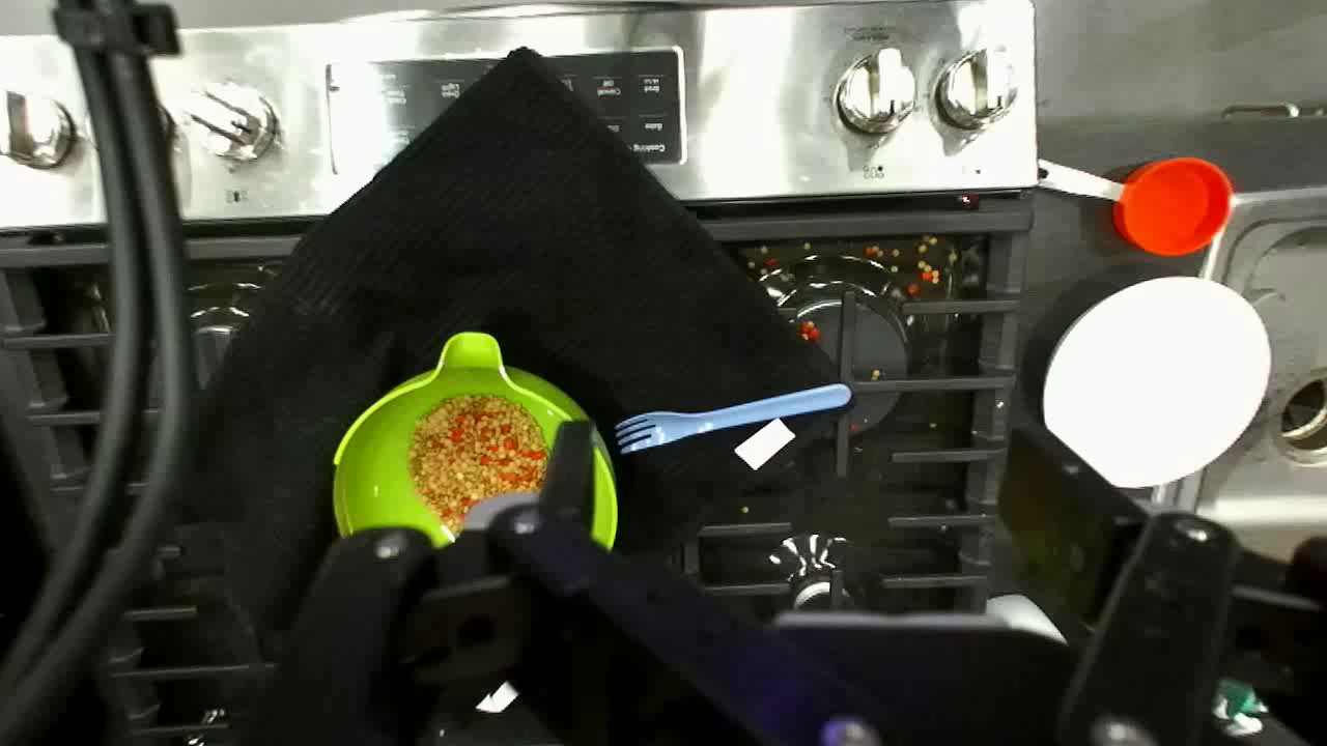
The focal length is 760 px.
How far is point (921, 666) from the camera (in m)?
0.089
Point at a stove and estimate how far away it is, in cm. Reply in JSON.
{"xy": [762, 124], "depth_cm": 54.1}
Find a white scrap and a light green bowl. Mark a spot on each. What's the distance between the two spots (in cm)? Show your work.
White scrap: at (764, 443), depth ≈ 56.2 cm
Light green bowl: at (379, 471), depth ≈ 52.1 cm
Difference in the image plane ≈ 26.9 cm
Depth difference = 56.2 - 52.1 = 4.1 cm
Distance = sqrt(difference in the image plane^2 + depth difference^2) = sqrt(26.9^2 + 4.1^2) = 27.2 cm
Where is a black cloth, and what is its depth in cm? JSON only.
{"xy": [530, 260], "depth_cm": 51.9}
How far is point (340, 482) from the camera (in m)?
0.479
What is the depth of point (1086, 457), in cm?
64.7
